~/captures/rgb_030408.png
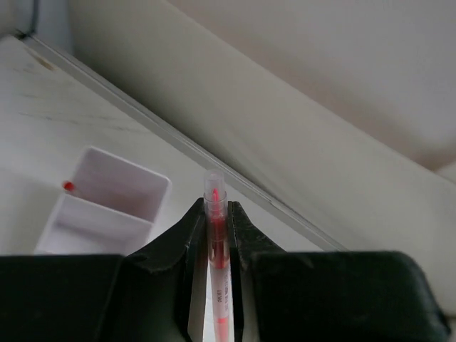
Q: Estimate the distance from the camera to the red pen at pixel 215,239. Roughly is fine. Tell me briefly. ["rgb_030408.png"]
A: Maybe 0.13 meters.
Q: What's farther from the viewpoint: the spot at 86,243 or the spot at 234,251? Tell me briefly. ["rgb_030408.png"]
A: The spot at 86,243 is more distant.
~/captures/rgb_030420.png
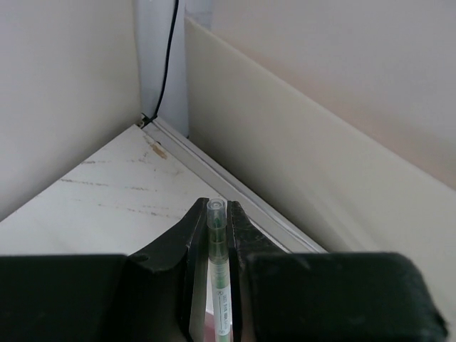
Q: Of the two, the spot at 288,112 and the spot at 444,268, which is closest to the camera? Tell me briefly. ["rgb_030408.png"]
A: The spot at 288,112, by the look of it.
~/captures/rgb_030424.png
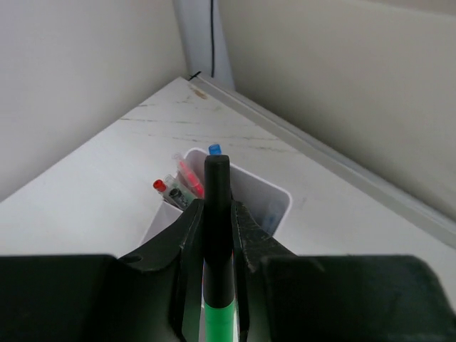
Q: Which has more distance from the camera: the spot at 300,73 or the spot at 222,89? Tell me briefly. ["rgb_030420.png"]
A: The spot at 222,89.
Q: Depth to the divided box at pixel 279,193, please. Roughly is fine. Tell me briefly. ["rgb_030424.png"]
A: I'd estimate 0.22 meters.
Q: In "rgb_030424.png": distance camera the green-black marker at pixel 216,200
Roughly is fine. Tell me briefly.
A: The depth is 0.13 meters.
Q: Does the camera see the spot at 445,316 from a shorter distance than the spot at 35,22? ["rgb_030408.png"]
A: nope
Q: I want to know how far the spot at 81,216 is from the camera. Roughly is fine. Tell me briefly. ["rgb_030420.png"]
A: Roughly 0.34 meters.
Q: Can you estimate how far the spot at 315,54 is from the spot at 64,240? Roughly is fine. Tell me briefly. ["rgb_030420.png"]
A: ~0.34 meters
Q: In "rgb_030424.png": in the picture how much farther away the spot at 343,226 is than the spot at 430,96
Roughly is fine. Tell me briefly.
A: About 0.05 meters.
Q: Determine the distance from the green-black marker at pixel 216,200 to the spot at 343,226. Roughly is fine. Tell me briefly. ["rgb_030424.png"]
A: approx 0.26 meters
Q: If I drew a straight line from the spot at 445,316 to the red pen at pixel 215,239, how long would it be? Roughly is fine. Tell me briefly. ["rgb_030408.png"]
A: 0.96 meters
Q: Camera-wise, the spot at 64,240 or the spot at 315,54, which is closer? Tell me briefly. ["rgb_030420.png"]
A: The spot at 315,54 is in front.
